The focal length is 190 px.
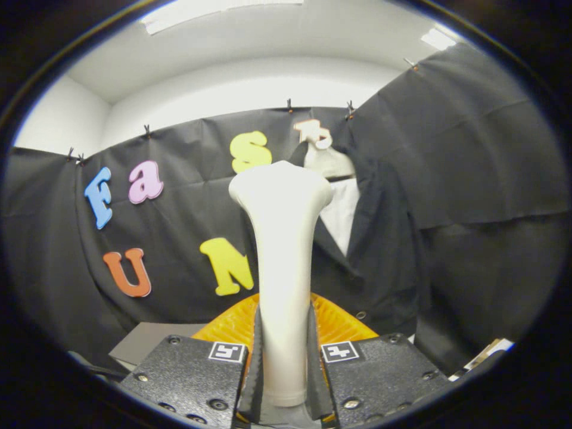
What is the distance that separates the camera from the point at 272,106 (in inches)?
34.80

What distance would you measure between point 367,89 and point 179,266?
5.841 feet

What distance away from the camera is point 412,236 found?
1.162ft

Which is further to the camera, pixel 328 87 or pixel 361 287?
pixel 328 87

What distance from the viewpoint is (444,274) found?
493 mm

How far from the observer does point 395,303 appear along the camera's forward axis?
0.328 metres

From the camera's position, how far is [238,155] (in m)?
0.815

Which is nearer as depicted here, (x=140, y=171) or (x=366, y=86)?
(x=140, y=171)

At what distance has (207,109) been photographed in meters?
0.821

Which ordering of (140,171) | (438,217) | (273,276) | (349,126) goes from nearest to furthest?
(273,276), (438,217), (140,171), (349,126)

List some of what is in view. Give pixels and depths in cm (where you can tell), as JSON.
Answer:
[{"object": "white shirt", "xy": [342, 214], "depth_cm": 36.5}, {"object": "dark jacket", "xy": [378, 262], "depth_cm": 34.3}, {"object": "pale hanger", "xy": [326, 159]}, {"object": "white garment steamer", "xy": [283, 250], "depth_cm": 11.9}]

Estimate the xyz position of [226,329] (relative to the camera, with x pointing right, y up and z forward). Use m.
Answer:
(-0.032, -0.071, 0.081)

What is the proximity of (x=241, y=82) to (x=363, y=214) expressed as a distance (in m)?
1.184

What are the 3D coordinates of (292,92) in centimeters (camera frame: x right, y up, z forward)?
(3.8, 85.7, 93.7)

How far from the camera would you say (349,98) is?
1.000 metres

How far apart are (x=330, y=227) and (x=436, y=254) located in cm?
53.5

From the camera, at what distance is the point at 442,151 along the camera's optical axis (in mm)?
447

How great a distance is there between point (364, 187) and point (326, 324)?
0.323 meters
